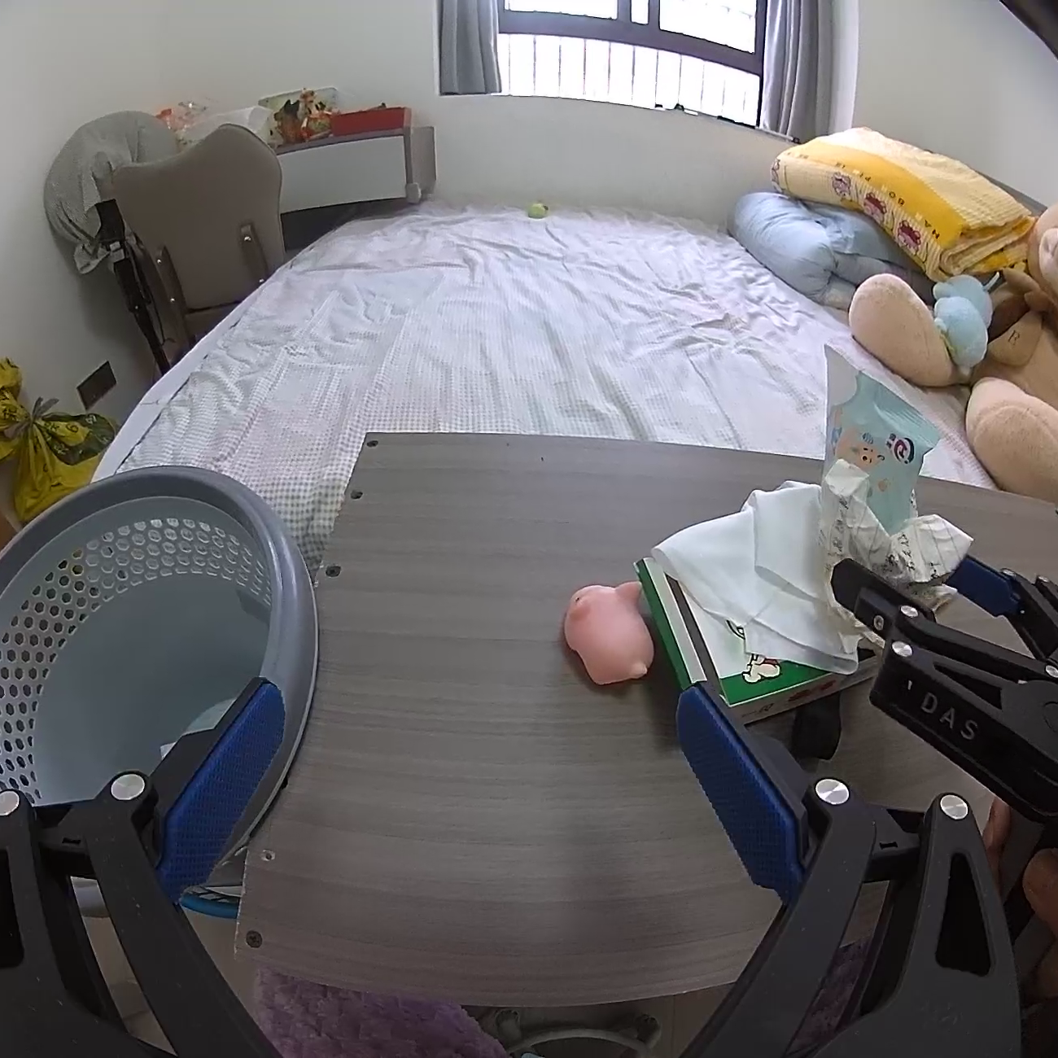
(1) Estimate the pink toy at pixel (x=605, y=630)'s real width, not how big it looks in the image. Use mm. A rough figure will do. Answer in JSON.
Solution: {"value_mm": 35}
(2) Between the grey perforated trash basket at pixel (x=135, y=608) and the pink toy at pixel (x=605, y=630), which is at greater depth? Answer in JSON.
Solution: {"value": "grey perforated trash basket"}
(3) If you measured straight from the pink toy at pixel (x=605, y=630) to the cardboard box at pixel (x=705, y=652) with a ruler, what would you get (mm)? A rough figure will do. Answer in JSON.
Solution: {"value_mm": 43}
(4) distance camera the cardboard box at pixel (x=705, y=652)
Use mm. A rough figure will do. Answer in JSON.
Solution: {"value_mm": 177}
